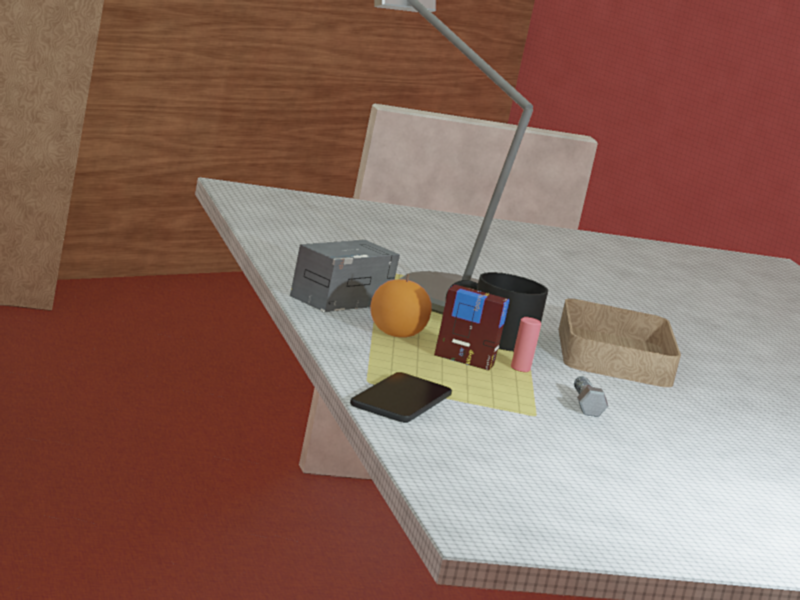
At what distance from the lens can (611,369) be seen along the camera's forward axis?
8.976 feet

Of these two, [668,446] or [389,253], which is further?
[389,253]

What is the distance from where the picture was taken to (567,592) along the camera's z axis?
2089 mm

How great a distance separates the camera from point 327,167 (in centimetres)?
580.2

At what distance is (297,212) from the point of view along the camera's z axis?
10.623ft

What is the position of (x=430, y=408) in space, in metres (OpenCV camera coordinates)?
(0.035, 0.123, 2.459)

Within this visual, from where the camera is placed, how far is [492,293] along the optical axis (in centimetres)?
274.3

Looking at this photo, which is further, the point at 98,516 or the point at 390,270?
the point at 98,516

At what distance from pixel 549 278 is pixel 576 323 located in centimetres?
25.4

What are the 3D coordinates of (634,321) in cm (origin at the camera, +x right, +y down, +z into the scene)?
(31.6, 2.9, 291.6)

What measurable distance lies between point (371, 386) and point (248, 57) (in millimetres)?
3112

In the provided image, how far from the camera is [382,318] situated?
2.68 m

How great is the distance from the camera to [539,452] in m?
2.40

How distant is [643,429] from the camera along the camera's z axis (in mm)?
2555

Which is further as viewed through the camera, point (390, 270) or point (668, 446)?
point (390, 270)

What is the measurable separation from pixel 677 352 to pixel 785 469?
0.960ft

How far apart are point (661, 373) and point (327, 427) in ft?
5.49

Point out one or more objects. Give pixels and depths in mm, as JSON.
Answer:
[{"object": "tray", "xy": [621, 334], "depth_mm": 2921}, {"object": "bolt", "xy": [590, 397], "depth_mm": 2553}]
